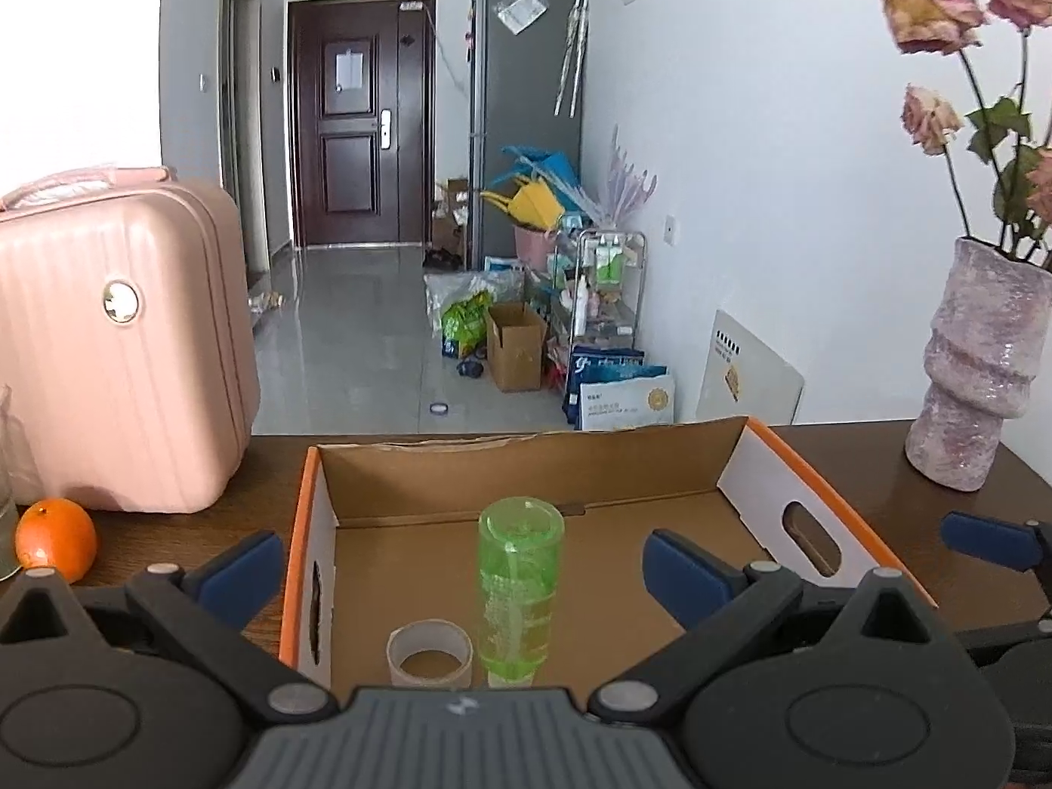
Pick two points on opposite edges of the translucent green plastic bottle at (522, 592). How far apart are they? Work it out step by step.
Actual size ≈ 3.0 cm
Edge pixels: (479, 591), (555, 593)
Apparent size = √((555 − 479)² + (593 − 591)²) = 76 px
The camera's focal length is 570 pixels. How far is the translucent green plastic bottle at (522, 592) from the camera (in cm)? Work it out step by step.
Depth = focal length × actual size ÷ apparent size = 570 × 3.0 ÷ 76 = 22.5 cm
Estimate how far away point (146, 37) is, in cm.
185.2
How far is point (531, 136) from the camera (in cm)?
266.9
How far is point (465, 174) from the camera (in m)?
4.29
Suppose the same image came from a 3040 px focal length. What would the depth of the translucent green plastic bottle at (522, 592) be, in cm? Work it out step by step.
Depth = focal length × actual size ÷ apparent size = 3040 × 3.0 ÷ 76 = 120.0 cm
